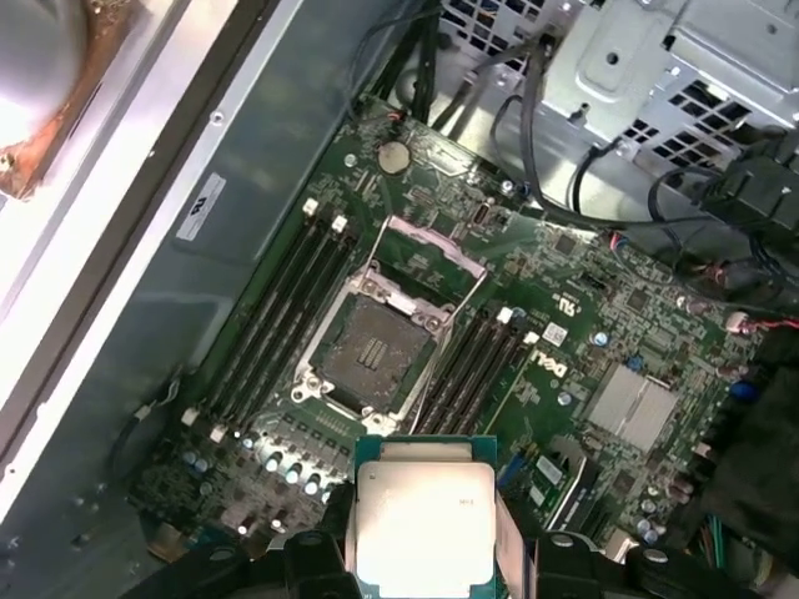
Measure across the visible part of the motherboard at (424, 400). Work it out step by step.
Real span ≈ 30.5 cm
Endpoints: (244, 295), (657, 537)
Apparent span = sqrt((657 - 244)^2 + (537 - 295)^2) = 479 px
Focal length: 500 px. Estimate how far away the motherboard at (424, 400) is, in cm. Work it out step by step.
Depth = focal length * real span / apparent span = 500 * 30.5 / 479 = 31.8 cm
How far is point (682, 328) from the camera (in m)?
0.319
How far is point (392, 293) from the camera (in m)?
0.310
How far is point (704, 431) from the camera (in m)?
0.318
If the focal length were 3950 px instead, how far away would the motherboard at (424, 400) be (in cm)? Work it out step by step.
Depth = focal length * real span / apparent span = 3950 * 30.5 / 479 = 251.5 cm
